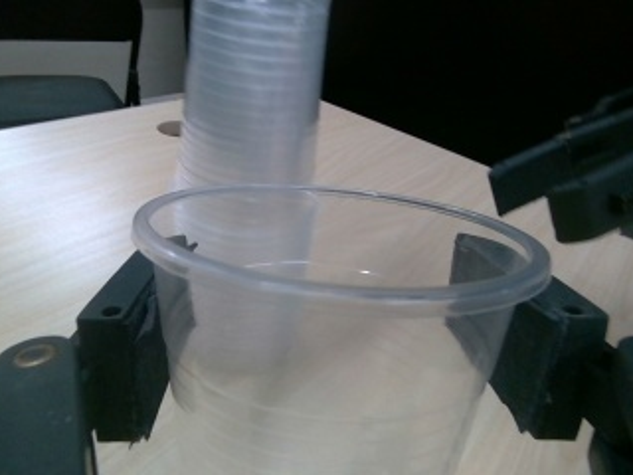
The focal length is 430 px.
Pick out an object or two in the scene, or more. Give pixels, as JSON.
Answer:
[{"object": "single clear plastic cup", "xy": [335, 327]}]

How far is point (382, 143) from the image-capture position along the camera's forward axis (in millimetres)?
539

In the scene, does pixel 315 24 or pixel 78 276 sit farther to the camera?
pixel 78 276

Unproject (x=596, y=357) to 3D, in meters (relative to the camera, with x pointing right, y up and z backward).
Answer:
(0.041, -0.018, -0.066)

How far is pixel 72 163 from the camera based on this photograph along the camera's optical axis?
1.232 feet

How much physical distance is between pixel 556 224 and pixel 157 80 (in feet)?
5.788

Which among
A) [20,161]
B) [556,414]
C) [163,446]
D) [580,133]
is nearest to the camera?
[556,414]

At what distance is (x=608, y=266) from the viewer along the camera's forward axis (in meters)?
0.387

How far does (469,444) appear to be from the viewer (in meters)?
0.220

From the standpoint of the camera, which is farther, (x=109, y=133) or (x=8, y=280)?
(x=109, y=133)

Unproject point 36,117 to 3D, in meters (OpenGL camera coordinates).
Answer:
(-0.664, 0.285, -0.959)

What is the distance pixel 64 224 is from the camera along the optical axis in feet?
0.992

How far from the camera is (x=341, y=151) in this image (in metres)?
0.500

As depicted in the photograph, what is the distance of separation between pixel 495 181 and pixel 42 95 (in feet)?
3.991

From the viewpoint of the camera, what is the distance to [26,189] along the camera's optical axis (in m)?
0.331

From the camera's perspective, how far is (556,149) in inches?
8.38

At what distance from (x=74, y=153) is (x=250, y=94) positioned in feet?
1.041

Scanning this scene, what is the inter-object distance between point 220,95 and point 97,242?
19.1 cm
